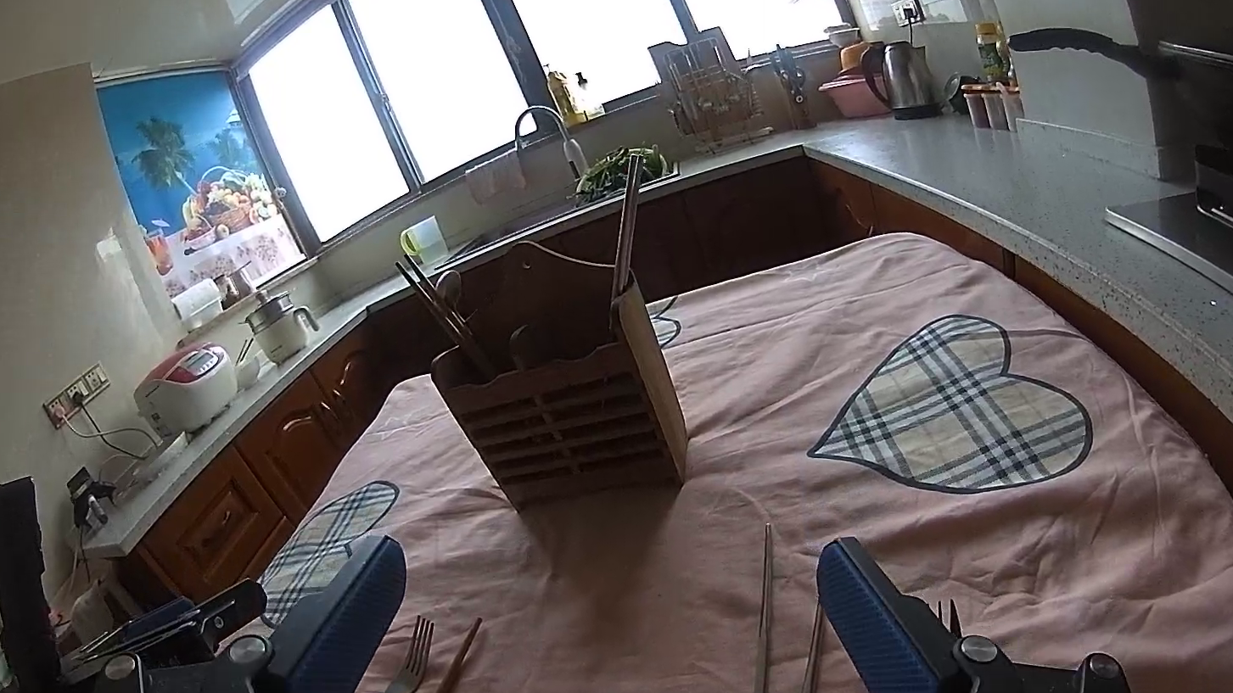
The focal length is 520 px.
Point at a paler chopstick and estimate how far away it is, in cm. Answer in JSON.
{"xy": [764, 618], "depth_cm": 23.9}
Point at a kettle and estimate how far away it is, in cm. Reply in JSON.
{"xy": [910, 90], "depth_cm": 105.9}
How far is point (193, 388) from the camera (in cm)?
104.0
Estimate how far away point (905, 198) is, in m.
0.665
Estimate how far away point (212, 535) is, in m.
0.879
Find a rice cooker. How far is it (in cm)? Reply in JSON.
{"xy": [193, 385], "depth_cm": 104.1}
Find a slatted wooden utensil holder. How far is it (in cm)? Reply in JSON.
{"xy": [585, 411], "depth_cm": 35.0}
